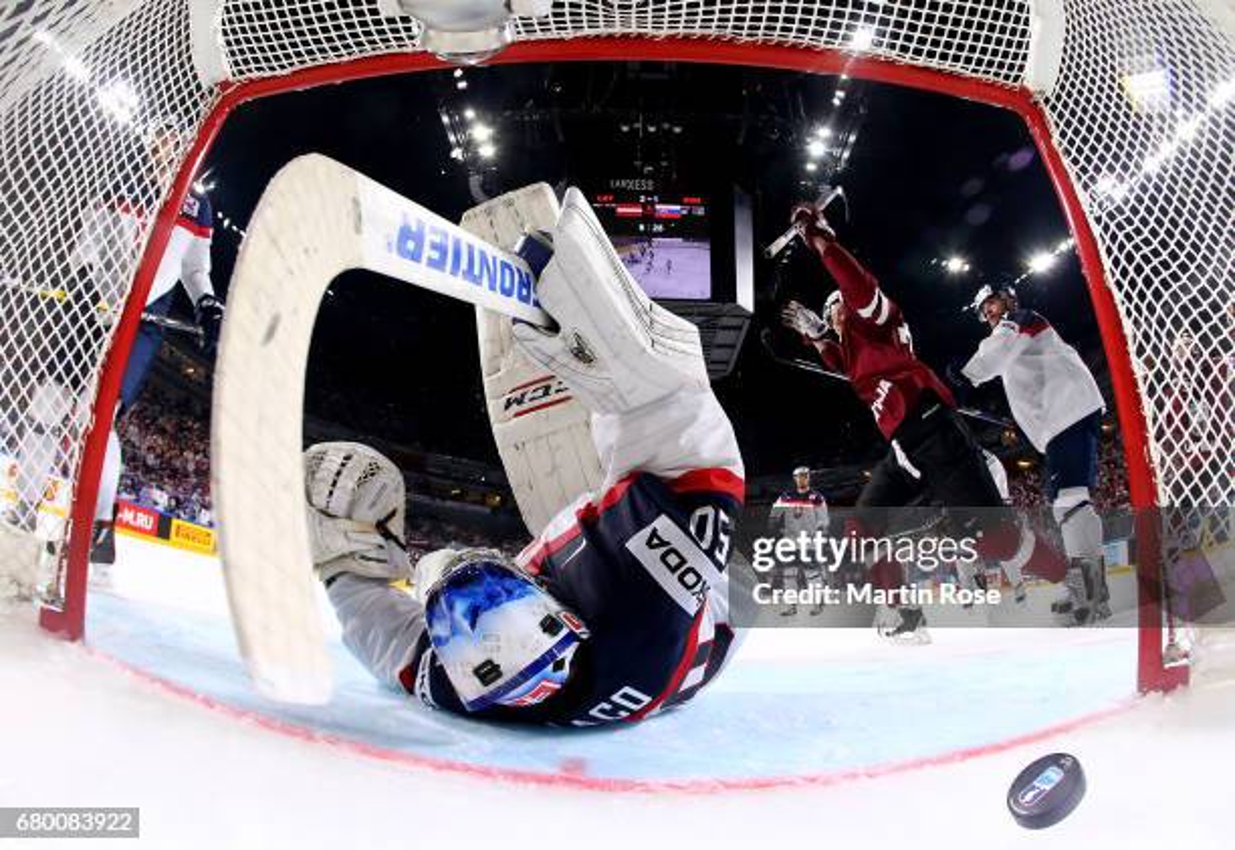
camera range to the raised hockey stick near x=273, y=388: 0.95 m.
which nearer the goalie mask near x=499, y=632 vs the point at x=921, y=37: The goalie mask near x=499, y=632.
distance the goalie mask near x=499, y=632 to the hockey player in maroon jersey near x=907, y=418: 3.52 m.
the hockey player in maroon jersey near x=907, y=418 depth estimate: 4.73 m.
